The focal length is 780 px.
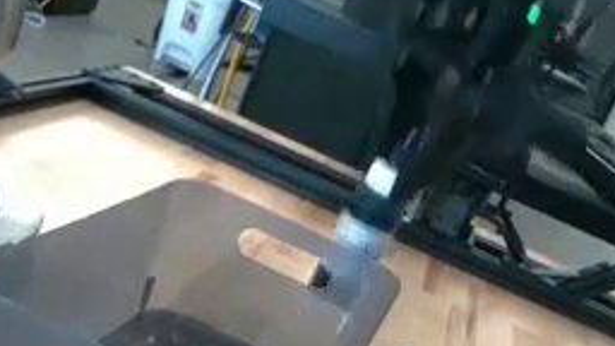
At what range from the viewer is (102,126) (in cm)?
79.1

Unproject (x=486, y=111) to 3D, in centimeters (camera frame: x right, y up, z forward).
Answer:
(10.9, 3.7, 46.5)

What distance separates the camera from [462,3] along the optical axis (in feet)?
1.43

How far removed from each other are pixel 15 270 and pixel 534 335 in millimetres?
449

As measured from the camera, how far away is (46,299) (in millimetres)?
382

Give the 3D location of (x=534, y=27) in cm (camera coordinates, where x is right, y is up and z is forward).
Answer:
(12.6, 8.1, 42.6)

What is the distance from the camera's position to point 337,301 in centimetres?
47.0

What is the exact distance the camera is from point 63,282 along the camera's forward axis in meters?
0.39

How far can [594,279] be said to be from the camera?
29.62 inches

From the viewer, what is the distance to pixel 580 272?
0.77 metres

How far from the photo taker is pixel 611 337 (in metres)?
0.72

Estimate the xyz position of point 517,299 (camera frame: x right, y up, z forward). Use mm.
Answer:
(203, -121, 724)

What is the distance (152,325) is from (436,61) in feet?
0.74

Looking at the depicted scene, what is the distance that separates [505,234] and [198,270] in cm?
43.4

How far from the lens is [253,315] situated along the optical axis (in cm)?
49.1
